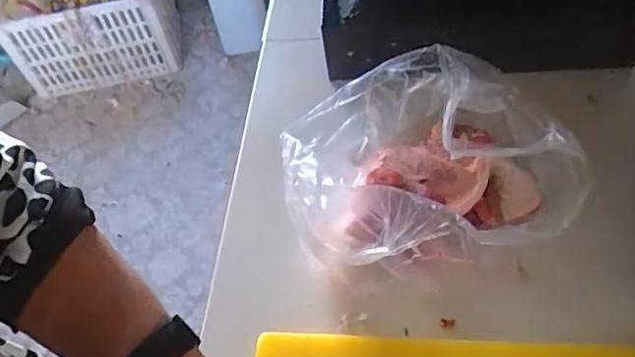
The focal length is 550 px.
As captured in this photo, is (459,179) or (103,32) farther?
(103,32)

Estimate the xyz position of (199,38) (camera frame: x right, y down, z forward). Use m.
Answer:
(-0.438, -0.518, 2.025)

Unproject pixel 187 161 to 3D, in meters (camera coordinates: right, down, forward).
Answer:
(-0.399, -0.053, 1.681)

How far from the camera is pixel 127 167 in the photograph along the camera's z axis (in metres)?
1.70

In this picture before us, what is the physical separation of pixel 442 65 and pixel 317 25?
221 mm

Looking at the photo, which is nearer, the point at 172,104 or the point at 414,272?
the point at 414,272

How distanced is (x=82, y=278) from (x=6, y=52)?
1.77 meters

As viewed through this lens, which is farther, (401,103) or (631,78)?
(631,78)

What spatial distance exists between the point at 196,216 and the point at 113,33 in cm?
68.5

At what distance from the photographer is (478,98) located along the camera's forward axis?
0.48 m

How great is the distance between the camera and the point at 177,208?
1.54 metres

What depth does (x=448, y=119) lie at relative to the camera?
1.550ft

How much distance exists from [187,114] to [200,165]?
0.20 m

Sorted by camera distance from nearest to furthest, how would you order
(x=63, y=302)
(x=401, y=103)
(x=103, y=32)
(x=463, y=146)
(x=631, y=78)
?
1. (x=63, y=302)
2. (x=463, y=146)
3. (x=401, y=103)
4. (x=631, y=78)
5. (x=103, y=32)

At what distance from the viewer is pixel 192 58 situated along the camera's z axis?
1917mm

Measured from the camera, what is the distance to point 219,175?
1.59 metres

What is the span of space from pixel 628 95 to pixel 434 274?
0.35 meters

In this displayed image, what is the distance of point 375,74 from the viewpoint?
0.53 meters

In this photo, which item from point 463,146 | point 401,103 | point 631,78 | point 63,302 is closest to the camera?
point 63,302

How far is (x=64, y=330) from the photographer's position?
0.33 meters

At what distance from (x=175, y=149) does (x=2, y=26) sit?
2.105ft

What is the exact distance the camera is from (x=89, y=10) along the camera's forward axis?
5.485 feet

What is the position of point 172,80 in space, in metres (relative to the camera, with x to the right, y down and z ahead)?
(-0.497, -0.336, 1.880)
